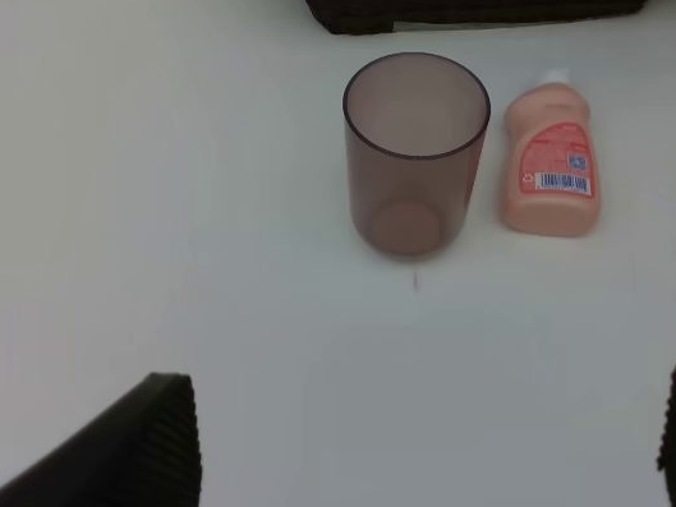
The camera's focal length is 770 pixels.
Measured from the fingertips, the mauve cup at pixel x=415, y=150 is 25.3 cm away.
